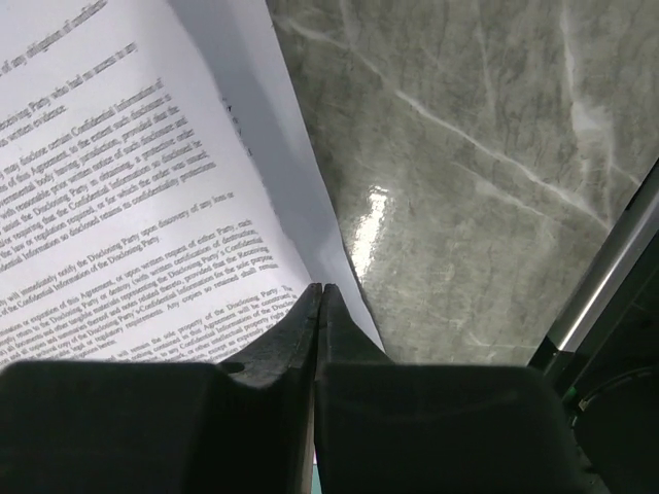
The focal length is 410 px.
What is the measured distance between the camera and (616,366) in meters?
0.198

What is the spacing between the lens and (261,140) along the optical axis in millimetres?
147

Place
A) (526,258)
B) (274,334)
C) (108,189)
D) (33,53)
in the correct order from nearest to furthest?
(274,334) < (33,53) < (108,189) < (526,258)

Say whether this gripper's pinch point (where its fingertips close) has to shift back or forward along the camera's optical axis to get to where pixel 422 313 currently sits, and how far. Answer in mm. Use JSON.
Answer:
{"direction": "forward", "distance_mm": 43}

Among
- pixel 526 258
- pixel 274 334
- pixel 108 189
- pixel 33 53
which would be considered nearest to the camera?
pixel 274 334

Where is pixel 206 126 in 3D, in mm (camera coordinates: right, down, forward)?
(-47, -43, 144)

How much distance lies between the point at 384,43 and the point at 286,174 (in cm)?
5.7

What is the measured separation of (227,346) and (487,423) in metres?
0.175

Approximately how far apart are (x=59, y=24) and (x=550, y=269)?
0.211 metres

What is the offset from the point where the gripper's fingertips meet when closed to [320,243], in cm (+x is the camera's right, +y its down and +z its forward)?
(-0.2, -1.9, 2.0)

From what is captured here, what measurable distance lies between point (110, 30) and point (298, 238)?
0.313ft

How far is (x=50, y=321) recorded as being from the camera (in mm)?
178

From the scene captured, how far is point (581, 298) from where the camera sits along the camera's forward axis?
7.61 inches

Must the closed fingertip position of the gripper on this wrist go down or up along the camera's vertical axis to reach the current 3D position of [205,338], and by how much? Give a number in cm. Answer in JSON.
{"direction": "down", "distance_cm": 2.5}

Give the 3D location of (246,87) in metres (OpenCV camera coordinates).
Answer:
(-0.031, -0.054, 0.139)

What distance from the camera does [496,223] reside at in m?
0.172

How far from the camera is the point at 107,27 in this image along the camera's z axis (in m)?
0.128

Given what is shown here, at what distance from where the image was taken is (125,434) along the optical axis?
0.031 meters

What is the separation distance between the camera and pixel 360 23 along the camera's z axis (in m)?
0.133

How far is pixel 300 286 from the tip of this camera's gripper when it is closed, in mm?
33

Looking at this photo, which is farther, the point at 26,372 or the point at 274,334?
the point at 274,334

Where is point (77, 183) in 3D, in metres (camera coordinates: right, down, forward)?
(-0.098, -0.023, 0.150)

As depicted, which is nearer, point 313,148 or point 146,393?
point 146,393

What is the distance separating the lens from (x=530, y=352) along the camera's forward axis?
0.209m

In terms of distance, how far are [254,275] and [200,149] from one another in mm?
57

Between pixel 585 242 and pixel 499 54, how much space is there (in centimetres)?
9.3
